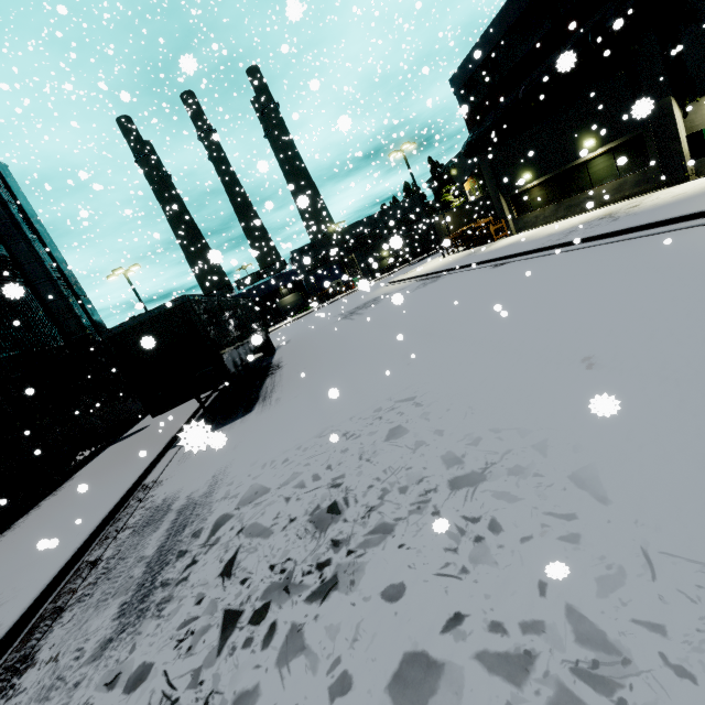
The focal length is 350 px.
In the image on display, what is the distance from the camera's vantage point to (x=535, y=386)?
500 centimetres

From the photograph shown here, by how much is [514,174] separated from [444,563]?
25046mm

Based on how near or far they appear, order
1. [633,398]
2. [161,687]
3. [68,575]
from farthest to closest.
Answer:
[68,575]
[633,398]
[161,687]

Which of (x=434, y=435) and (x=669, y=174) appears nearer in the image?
(x=434, y=435)

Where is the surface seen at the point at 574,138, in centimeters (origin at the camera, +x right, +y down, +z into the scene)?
(1109, -1070, 1761)

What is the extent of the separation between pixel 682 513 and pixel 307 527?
3.52m

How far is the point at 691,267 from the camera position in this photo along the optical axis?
255 inches

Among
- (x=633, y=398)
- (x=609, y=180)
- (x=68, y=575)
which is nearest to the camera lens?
(x=633, y=398)

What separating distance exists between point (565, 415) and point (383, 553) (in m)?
2.58

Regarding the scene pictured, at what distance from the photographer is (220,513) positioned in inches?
221

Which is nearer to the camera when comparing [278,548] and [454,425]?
[278,548]

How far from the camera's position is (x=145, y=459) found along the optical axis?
394 inches

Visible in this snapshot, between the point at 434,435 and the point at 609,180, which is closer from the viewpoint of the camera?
the point at 434,435

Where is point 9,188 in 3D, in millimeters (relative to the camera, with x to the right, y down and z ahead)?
(-17415, -8302, 17891)

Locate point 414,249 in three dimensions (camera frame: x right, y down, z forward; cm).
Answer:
(856, -1416, 4847)

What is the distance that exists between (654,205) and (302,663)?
51.9 ft

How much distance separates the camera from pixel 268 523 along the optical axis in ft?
15.5

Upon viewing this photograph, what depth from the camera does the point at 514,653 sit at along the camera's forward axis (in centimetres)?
218

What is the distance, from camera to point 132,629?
3.98m

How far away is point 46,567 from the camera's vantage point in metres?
5.99

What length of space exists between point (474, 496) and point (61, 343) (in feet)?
63.7

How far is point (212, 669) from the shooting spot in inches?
119

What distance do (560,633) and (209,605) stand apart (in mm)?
3395
